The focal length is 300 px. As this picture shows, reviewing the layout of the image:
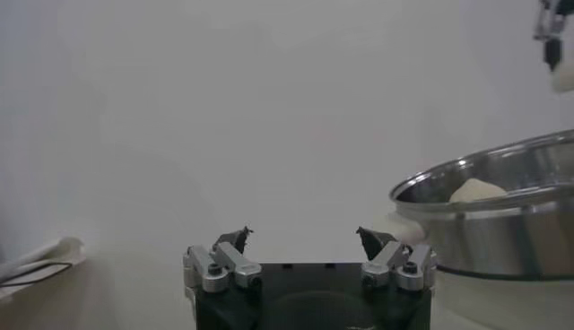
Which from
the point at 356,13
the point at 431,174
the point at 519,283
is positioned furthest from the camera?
the point at 356,13

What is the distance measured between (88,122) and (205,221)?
335 mm

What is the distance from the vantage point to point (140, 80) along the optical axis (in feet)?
2.071

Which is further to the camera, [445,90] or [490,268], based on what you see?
[445,90]

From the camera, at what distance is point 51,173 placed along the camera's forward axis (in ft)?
2.138

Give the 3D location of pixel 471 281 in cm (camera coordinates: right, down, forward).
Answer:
(17.1, 10.3, 27.2)

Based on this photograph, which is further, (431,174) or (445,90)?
(445,90)

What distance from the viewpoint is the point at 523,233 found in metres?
0.234

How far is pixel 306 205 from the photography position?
25.98 inches

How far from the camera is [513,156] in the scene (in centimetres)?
44.5

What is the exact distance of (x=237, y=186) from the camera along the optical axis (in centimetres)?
65.3

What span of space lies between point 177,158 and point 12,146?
37.0cm

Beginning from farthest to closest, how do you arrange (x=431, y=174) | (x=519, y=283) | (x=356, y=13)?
(x=356, y=13) → (x=431, y=174) → (x=519, y=283)

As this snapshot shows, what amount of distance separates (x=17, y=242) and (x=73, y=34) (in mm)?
484

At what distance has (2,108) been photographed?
643mm

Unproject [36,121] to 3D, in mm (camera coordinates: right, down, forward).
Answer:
(-550, -106, 643)

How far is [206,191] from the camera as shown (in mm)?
653

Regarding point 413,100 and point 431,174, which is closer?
point 431,174

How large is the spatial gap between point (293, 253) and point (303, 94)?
35.3 centimetres

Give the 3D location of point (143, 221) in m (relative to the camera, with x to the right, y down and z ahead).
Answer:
(-0.320, 0.114, 0.658)

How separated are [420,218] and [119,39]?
0.672 metres

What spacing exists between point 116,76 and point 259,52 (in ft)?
1.027

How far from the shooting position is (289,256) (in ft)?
2.206
